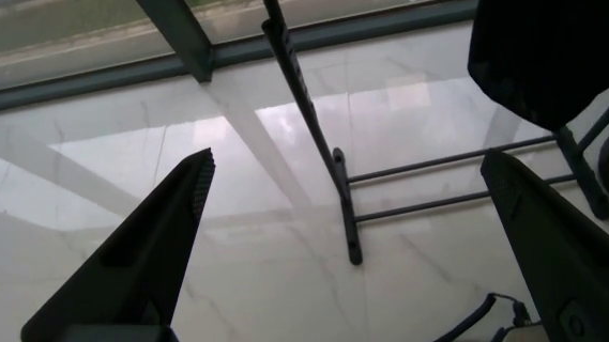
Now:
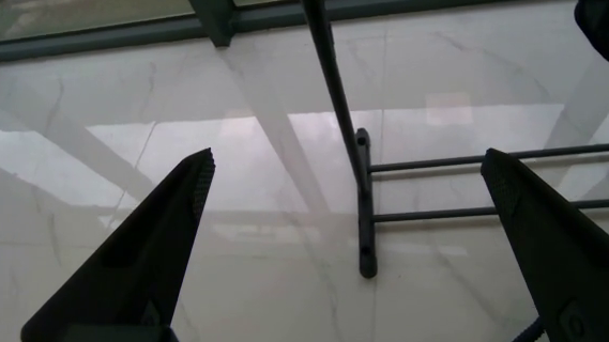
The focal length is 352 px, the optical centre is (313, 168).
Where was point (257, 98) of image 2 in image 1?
[245, 128]
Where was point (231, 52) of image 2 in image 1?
[214, 87]
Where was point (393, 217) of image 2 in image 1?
[370, 216]
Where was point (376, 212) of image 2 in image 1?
[356, 213]
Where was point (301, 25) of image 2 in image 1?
[272, 56]
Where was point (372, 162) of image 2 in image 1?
[349, 175]
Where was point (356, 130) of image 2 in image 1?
[332, 149]
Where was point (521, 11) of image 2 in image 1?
[451, 32]
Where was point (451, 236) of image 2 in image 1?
[414, 226]
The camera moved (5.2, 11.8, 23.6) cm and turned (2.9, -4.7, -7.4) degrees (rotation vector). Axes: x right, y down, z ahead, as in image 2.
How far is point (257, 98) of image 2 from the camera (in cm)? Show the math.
In image 1: (245, 128)
Lens distortion: small
Corrected for the turn = (245, 128) rotated by (-2.9, 4.7, 7.4) degrees = (279, 140)
Shift in y = 140 - 98 = 42 px
Pixels from centre = 140 - 168 = -28 px
Depth = (focal length · move down - pixels from centre · move ahead) / shift = (352 · 11.8 - (-28) · 23.6) / 42 = (4153.6 - (-660.8)) / 42 = 4814.4 / 42 = 114.6 cm
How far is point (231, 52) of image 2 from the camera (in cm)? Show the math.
In image 1: (214, 87)
Lens distortion: small
Corrected for the turn = (214, 87) rotated by (-2.9, 4.7, 7.4) degrees = (255, 97)
Shift in y = 97 - 52 = 45 px
Pixels from centre = 97 - 168 = -71 px
Depth = (focal length · move down - pixels from centre · move ahead) / shift = (352 · 11.8 - (-71) · 23.6) / 45 = (4153.6 - (-1675.6)) / 45 = 5829.2 / 45 = 129.5 cm
